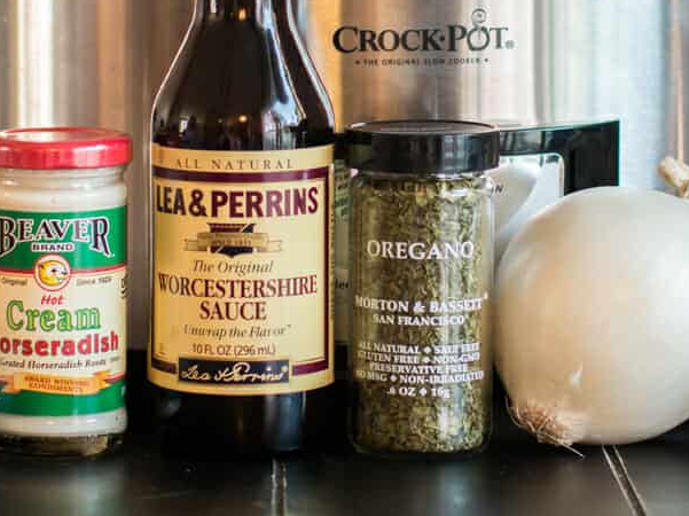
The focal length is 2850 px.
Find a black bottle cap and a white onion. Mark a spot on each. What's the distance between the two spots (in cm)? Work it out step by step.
Black bottle cap: pixel (422, 147), depth ≈ 92.2 cm
White onion: pixel (616, 315), depth ≈ 93.0 cm
Difference across the image ≈ 8.4 cm
Depth difference = 93.0 - 92.2 = 0.8 cm
Distance = √(difference across the image² + depth difference²) = √(8.4² + 0.8²) = 8.4 cm
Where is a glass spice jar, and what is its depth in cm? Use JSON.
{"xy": [422, 286], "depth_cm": 92.8}
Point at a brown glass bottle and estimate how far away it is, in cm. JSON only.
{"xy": [241, 171], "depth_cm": 91.7}
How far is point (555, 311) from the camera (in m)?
0.934
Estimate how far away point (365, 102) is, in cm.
99.7
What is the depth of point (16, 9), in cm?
102.5
